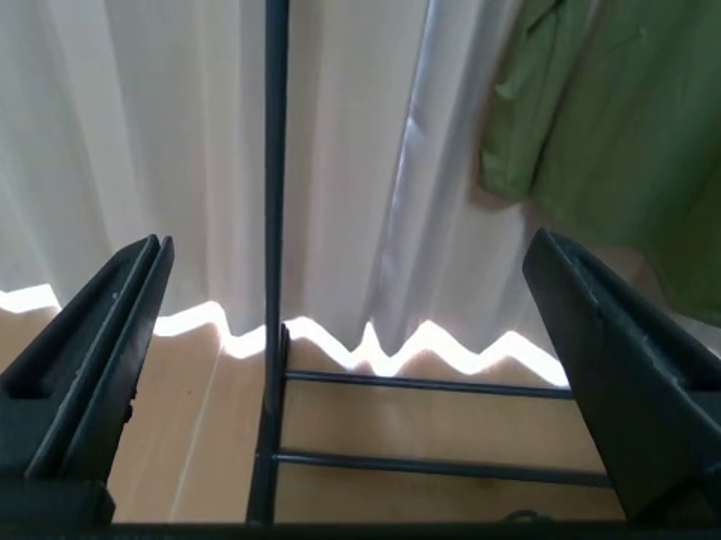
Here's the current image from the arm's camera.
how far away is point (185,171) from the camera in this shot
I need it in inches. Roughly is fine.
Around 30 in.
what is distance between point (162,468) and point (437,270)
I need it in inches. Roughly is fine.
Around 23 in.
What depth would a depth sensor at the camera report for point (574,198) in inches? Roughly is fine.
Around 25 in.
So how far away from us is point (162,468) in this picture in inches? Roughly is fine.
Around 31 in.
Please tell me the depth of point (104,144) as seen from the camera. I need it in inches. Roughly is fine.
Around 29 in.
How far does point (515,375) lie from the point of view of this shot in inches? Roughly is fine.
Around 40 in.
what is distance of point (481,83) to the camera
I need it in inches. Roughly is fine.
Around 25 in.
